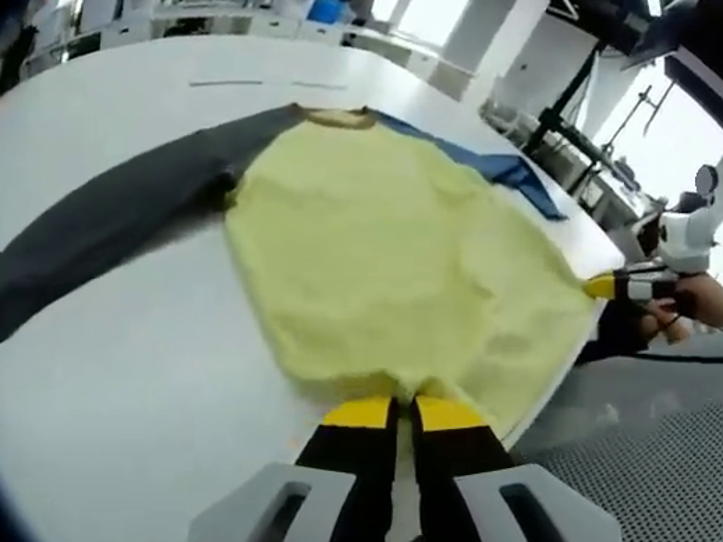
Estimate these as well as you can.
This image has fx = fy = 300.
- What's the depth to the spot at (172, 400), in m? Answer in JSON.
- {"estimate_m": 0.115}
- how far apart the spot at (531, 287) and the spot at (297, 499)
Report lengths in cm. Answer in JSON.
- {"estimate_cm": 27.7}
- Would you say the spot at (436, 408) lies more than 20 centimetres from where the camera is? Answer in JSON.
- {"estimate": false}
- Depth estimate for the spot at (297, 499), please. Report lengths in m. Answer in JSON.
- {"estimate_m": 0.055}
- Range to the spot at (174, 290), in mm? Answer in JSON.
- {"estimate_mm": 153}
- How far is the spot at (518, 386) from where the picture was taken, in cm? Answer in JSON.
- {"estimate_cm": 17.5}
